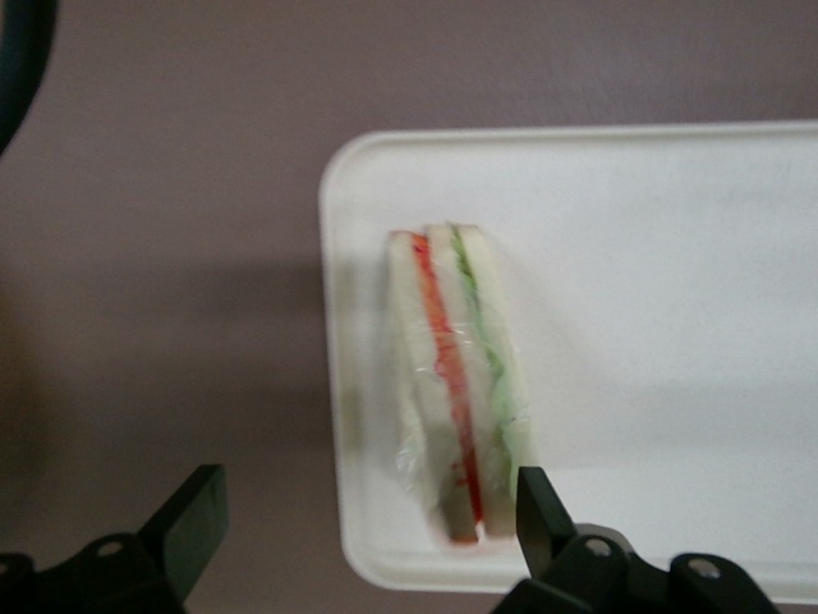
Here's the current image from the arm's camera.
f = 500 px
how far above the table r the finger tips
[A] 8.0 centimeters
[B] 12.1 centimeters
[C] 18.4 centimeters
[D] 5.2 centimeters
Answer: B
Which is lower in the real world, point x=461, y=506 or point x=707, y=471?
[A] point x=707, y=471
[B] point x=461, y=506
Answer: A
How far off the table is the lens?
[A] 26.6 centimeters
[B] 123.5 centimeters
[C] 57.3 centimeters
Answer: A
